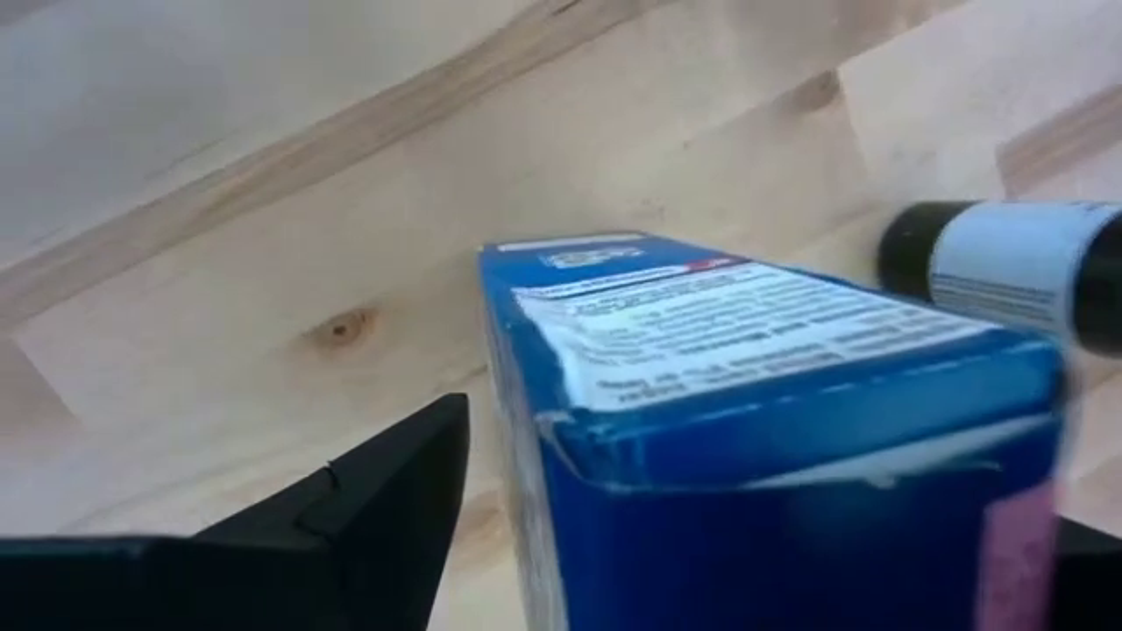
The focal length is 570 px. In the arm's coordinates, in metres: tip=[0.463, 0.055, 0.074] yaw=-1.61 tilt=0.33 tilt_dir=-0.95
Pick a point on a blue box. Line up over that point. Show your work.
Blue box: pixel (784, 430)
Going straight down, the gripper lands at: (553, 363)
Error right in the image ≈ -0.009 m, ignoring height (the point only appears right of the landing spot because of the viewpoint)
Error up in the image ≈ 0.020 m, ignoring height (the point only appears below the landing spot because of the viewpoint)
Image right, in the arm's axes = (cos(yaw), sin(yaw)) = (cos(-1.61), sin(-1.61)) = (-0.039, -0.999)
Image up, in the arm's axes = (-sin(yaw), cos(yaw)) = (0.999, -0.039)
Move = error right · image right + error up · image up = -0.009 · (-0.039, -0.999) + 0.020 · (0.999, -0.039) = (0.020, 0.008) m
New position = tip + move = (0.463, 0.055) + (0.020, 0.008) = (0.483, 0.063) m
Distance to move = √(0.020² + 0.008²) = 0.022 m
Lined up before moving (within 0.02 m)? 0.022 ≥ 0.02, so no
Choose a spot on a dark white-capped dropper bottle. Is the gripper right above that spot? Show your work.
Dark white-capped dropper bottle: pixel (1014, 263)
Going straight down, the gripper lands at: (553, 363)
Error right in the image ≈ 0.099 m
Error up in the image ≈ 0.029 m
Image right, in the arm's axes = (cos(yaw), sin(yaw)) = (cos(-1.61), sin(-1.61)) = (-0.039, -0.999)
Image up, in the arm's axes = (-sin(yaw), cos(yaw)) = (0.999, -0.039)
Move = error right · image right + error up · image up = 0.099 · (-0.039, -0.999) + 0.029 · (0.999, -0.039) = (0.025, -0.100) m
New position = tip + move = (0.463, 0.055) + (0.025, -0.100) = (0.488, -0.045) m
Distance to move = √(0.025² + (-0.100)²) = 0.103 m
Lined up (within 0.02 m)? 0.103 ≥ 0.02, so no
